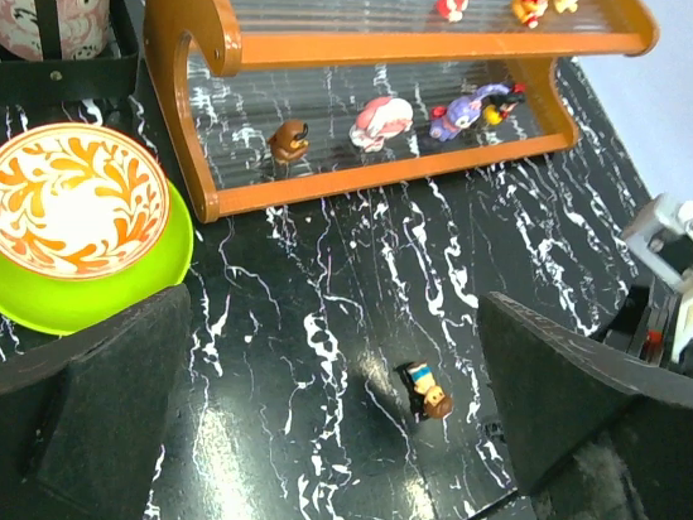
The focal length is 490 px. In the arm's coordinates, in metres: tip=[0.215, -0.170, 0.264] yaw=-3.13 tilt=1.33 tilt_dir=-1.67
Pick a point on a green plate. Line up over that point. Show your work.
Green plate: pixel (47, 306)
Going straight down, the gripper lands at: (200, 398)
Gap right in the image: about -0.112 m
Gap up in the image: about 0.054 m
Image right, in the arm's axes = (cos(yaw), sin(yaw)) = (cos(-3.13), sin(-3.13)) = (-1.000, -0.012)
Image up, in the arm's axes = (-sin(yaw), cos(yaw)) = (0.012, -1.000)
Move = gap right * image right + gap up * image up = -0.112 * (-1.000, -0.012) + 0.054 * (0.012, -1.000) = (0.113, -0.053) m
Target = tip + move = (0.215, -0.170) + (0.113, -0.053) = (0.328, -0.223) m
Distance to move = sqrt(0.113^2 + (-0.053)^2) = 0.125 m
Lined up before the move (within 0.02 m)? 0.125 >= 0.02, so no
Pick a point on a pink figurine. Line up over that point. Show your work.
Pink figurine: pixel (455, 0)
Going straight down, the gripper lands at: (200, 398)
Gap right in the image: about 0.137 m
Gap up in the image: about 0.299 m
Image right, in the arm's axes = (cos(yaw), sin(yaw)) = (cos(-3.13), sin(-3.13)) = (-1.000, -0.012)
Image up, in the arm's axes = (-sin(yaw), cos(yaw)) = (0.012, -1.000)
Move = gap right * image right + gap up * image up = 0.137 * (-1.000, -0.012) + 0.299 * (0.012, -1.000) = (-0.133, -0.301) m
Target = tip + move = (0.215, -0.170) + (-0.133, -0.301) = (0.082, -0.471) m
Distance to move = sqrt((-0.133)^2 + (-0.301)^2) = 0.329 m
Lined up before the move (within 0.02 m)? 0.329 >= 0.02, so no
